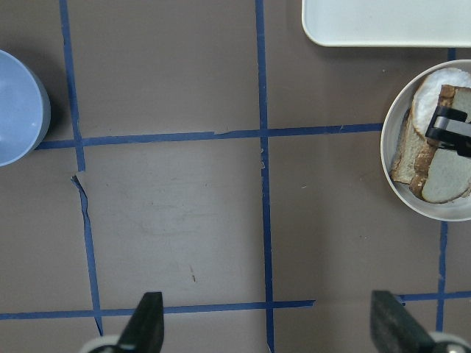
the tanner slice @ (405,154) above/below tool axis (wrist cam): Up by 5.6 cm
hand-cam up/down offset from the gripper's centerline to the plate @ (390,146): Up by 6.6 cm
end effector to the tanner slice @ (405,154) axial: 27.1 cm
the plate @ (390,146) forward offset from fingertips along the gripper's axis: 28.4 cm
